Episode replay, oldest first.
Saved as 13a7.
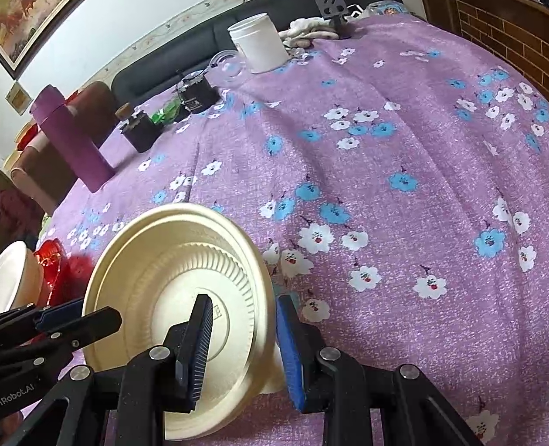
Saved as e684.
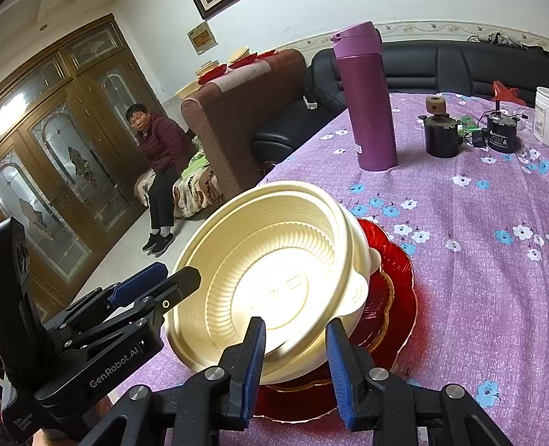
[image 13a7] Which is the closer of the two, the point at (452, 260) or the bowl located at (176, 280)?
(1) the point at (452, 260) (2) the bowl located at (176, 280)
(1) the point at (452, 260)
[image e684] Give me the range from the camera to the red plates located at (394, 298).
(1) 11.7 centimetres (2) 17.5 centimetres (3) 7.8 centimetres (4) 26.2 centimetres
(2) 17.5 centimetres
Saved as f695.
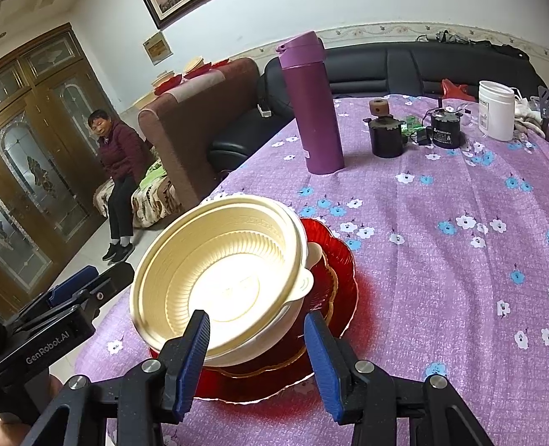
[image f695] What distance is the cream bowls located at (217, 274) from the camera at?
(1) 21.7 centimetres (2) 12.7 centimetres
(1) 21.7 centimetres
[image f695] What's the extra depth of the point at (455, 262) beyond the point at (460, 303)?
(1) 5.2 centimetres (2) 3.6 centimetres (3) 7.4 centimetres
(2) 3.6 centimetres
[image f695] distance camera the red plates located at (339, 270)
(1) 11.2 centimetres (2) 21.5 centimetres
(2) 21.5 centimetres
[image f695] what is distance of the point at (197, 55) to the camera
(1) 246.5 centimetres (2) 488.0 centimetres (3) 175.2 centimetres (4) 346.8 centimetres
(3) 175.2 centimetres
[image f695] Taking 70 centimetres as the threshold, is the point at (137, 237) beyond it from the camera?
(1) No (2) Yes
(2) Yes
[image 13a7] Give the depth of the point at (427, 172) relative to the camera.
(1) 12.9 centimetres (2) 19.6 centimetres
(2) 19.6 centimetres
